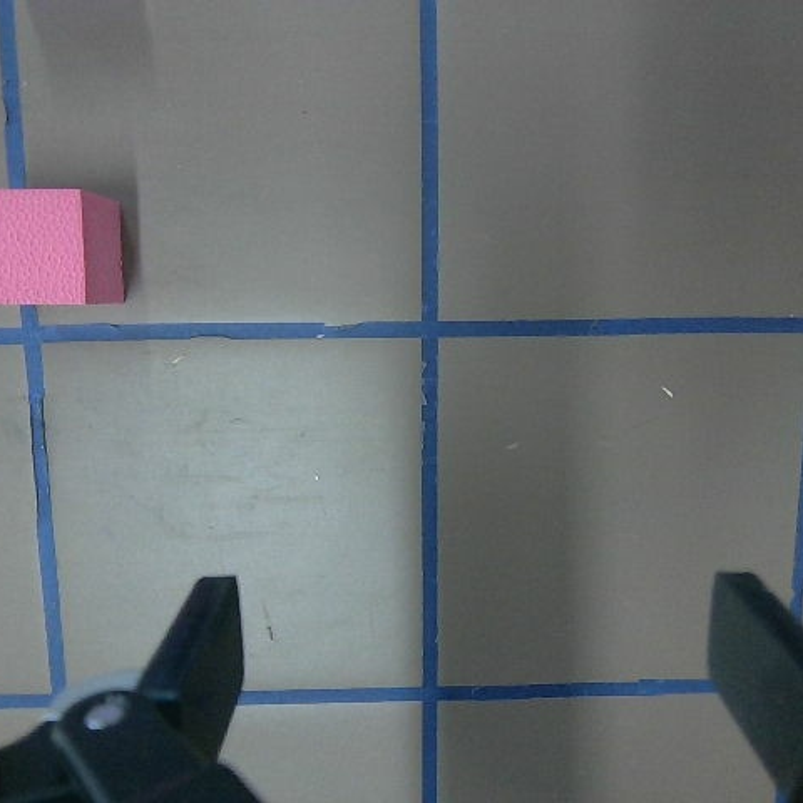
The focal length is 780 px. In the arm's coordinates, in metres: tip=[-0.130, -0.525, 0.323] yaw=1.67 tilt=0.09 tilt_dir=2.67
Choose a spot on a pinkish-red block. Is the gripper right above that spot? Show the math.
Pinkish-red block: pixel (42, 246)
Where the gripper would land: (425, 391)
Offset right in the image ≈ -0.198 m
Offset up in the image ≈ 0.086 m
Image right, in the arm's axes = (cos(yaw), sin(yaw)) = (cos(1.67), sin(1.67)) = (-0.099, 0.995)
Image up, in the arm's axes = (-sin(yaw), cos(yaw)) = (-0.995, -0.099)
Move = offset right × image right + offset up × image up = -0.198 × (-0.099, 0.995) + 0.086 × (-0.995, -0.099) = (-0.066, -0.206) m
Target = tip + move = (-0.130, -0.525) + (-0.066, -0.206) = (-0.196, -0.731) m
Distance to move = √((-0.066)² + (-0.206)²) = 0.216 m
Lined up (within 0.02 m)? 0.216 ≥ 0.02, so no
